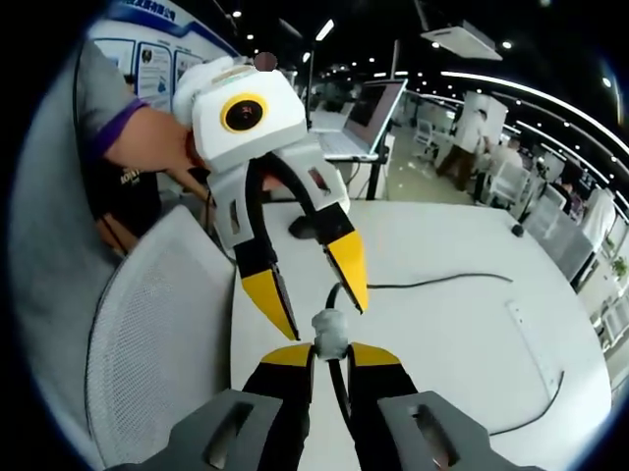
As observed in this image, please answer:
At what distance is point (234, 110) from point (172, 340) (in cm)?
27.3

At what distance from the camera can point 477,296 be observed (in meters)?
0.362

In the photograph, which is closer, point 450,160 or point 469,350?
point 469,350

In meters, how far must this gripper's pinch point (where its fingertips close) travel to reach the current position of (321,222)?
0.076

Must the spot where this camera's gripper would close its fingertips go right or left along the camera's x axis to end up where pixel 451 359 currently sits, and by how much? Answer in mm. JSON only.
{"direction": "right", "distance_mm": 210}

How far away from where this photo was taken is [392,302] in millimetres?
350

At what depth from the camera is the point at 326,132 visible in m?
0.737

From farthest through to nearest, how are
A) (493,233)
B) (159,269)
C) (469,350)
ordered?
(493,233), (469,350), (159,269)

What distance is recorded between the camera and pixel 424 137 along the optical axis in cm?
369.4

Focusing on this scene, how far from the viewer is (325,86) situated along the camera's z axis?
407.4cm

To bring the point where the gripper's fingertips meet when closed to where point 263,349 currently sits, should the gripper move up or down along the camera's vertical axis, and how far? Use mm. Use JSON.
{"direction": "down", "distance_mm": 92}

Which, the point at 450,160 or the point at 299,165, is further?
the point at 450,160

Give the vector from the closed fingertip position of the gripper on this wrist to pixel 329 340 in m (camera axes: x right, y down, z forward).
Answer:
(0.000, -0.010, -0.022)

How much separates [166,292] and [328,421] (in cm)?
27.4

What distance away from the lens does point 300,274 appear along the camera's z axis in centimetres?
38.8

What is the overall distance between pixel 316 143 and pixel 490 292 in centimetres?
50.3

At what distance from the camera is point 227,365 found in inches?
10.38

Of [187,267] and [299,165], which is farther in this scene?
[187,267]

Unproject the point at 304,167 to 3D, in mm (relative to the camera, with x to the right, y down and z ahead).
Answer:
(-13, -55, 140)

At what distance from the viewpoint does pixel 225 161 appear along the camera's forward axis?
0.402ft

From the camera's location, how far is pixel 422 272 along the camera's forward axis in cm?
41.2

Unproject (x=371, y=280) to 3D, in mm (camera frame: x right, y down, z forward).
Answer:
(94, 68, 388)

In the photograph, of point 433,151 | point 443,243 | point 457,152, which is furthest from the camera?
point 433,151

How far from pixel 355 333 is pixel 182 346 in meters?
0.258

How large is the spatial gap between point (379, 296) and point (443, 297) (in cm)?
14.1

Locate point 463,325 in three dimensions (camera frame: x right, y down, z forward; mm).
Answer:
(267, 154, 310)

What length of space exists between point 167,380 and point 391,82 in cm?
79.6
